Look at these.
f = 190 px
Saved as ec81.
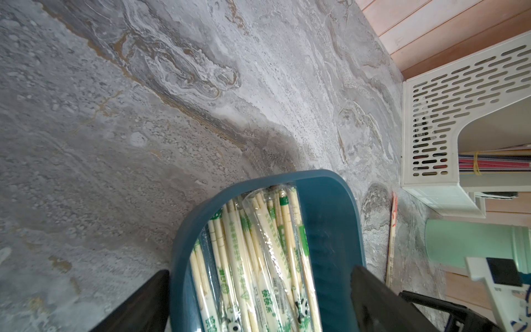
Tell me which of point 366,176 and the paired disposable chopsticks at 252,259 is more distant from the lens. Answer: point 366,176
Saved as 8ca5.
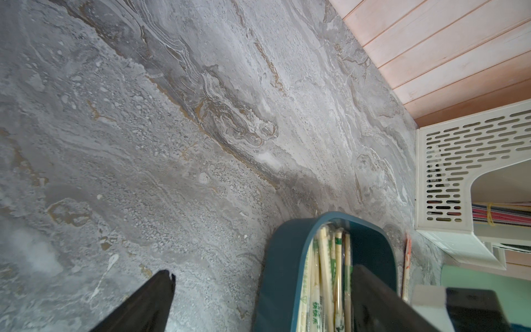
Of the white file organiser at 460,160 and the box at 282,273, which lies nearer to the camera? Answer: box
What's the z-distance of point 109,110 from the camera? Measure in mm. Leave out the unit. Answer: 142
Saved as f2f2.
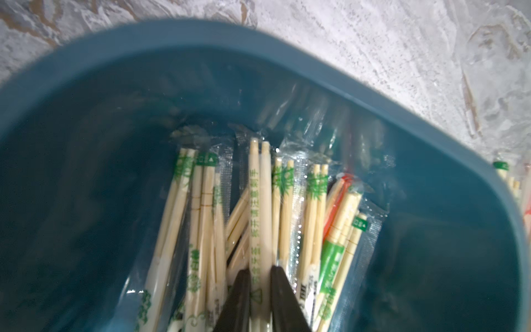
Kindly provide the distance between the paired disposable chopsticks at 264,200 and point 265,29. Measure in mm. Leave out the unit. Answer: 89
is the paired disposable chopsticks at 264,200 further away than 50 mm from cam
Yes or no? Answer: Yes
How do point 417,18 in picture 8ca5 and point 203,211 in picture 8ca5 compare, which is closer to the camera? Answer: point 203,211 in picture 8ca5
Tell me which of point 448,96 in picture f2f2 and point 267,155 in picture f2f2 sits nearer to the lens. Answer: point 267,155 in picture f2f2
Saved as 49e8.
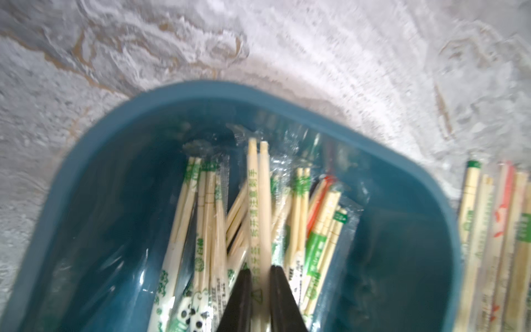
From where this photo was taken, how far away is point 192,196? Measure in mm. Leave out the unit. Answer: 109
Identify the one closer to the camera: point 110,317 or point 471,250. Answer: point 110,317
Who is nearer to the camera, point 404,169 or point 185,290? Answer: point 404,169
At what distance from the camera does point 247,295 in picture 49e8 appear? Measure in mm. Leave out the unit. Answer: 74
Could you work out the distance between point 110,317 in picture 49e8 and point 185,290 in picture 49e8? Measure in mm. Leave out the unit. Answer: 40
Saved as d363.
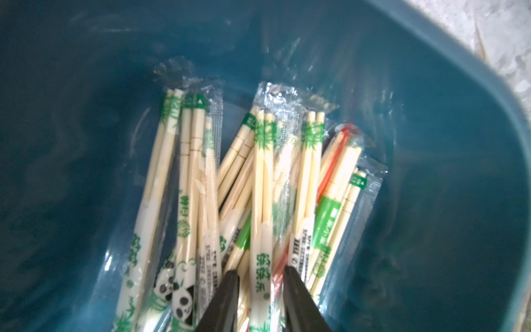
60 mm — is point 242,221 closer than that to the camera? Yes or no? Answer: No
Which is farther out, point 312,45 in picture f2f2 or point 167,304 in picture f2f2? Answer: point 312,45 in picture f2f2
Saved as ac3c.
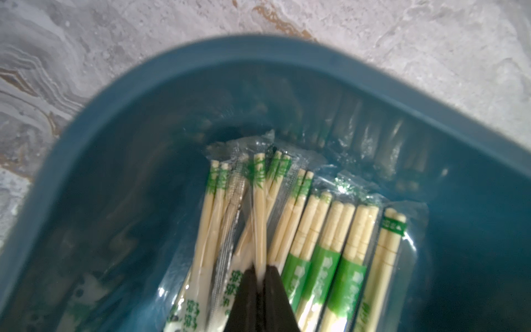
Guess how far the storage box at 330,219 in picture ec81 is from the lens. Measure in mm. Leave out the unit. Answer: 190
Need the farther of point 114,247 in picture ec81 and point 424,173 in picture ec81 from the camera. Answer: point 424,173 in picture ec81
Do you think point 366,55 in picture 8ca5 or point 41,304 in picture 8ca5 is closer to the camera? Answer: point 41,304 in picture 8ca5
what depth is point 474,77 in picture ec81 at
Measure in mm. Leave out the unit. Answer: 353
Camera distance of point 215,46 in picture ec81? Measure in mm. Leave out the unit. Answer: 174
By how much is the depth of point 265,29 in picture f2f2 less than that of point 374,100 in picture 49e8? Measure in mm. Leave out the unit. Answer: 44
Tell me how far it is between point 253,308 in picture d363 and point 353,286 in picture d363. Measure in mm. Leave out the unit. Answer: 63
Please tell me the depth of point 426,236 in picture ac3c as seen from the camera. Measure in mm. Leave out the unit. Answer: 97
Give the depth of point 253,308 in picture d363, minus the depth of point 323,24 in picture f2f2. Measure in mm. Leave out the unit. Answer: -28
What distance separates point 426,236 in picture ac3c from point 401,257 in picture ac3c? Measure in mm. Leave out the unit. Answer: 18
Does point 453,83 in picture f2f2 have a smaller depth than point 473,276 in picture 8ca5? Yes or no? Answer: Yes
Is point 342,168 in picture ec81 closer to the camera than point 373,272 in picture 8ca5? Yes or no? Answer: No
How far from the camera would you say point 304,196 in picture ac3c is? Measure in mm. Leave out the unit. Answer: 97
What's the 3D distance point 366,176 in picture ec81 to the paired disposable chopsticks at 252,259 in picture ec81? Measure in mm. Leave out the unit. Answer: 260
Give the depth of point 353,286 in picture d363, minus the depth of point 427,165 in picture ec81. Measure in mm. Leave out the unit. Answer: -263
